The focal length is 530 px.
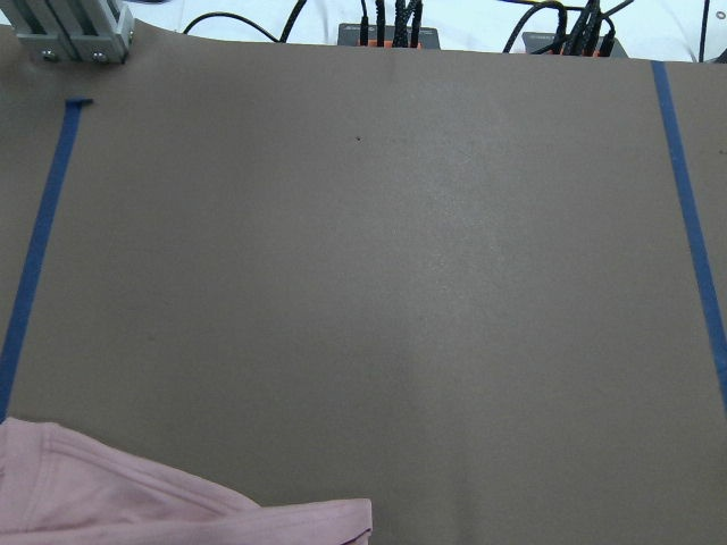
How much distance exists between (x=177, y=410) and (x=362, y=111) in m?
0.220

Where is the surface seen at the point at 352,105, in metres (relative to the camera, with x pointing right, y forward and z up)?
(-0.008, 0.357, 0.113)

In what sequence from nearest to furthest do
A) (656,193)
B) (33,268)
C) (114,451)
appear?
(114,451) < (33,268) < (656,193)

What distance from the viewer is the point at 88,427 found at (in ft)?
0.894

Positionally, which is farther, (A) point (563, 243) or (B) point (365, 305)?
(A) point (563, 243)

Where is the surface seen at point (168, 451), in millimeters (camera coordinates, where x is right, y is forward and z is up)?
(-101, 270, -93)

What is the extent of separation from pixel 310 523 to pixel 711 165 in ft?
1.119

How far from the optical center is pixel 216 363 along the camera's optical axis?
0.945 ft

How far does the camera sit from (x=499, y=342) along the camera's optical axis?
0.301 meters

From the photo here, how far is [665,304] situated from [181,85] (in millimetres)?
340

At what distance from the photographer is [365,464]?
27.2 centimetres

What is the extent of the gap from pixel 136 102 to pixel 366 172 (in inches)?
6.30

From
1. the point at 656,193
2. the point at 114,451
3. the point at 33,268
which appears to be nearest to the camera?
the point at 114,451

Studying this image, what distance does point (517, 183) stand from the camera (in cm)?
34.1

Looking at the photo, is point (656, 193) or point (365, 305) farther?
point (656, 193)

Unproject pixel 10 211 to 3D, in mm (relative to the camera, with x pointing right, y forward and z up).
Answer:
(-213, 315, 36)

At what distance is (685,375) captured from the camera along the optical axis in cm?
29.9

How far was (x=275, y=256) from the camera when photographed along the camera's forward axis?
1.028ft

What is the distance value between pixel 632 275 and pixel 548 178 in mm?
80

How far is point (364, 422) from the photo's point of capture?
0.919ft

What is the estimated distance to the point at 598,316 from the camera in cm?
31.0

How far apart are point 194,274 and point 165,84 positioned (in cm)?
14.2
